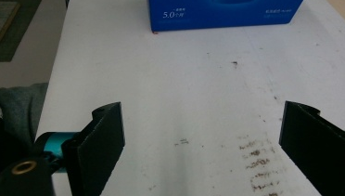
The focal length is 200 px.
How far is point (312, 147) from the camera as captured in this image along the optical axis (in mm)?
78

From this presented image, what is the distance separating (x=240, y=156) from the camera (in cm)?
22.0

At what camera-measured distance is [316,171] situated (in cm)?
7.6

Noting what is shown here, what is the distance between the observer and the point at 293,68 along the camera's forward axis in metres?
0.29

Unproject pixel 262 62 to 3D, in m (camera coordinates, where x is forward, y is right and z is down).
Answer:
(0.299, 0.135, -0.053)

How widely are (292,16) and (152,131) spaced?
310 millimetres

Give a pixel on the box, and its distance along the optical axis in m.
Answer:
[226, 7], 0.309 m

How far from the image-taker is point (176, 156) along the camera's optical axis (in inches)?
8.64

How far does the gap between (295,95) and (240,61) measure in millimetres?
89

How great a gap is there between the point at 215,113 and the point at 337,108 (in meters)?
0.17

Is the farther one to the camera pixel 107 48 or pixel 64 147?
pixel 107 48

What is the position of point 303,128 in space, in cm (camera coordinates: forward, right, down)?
(8.5, 5.7, 1.3)

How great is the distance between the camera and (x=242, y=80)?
27.9 cm

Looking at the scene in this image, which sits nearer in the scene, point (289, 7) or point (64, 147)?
point (64, 147)

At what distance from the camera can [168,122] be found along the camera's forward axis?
0.24 meters

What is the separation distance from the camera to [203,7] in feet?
0.99

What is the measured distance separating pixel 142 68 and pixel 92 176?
0.745 ft

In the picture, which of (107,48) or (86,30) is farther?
(86,30)
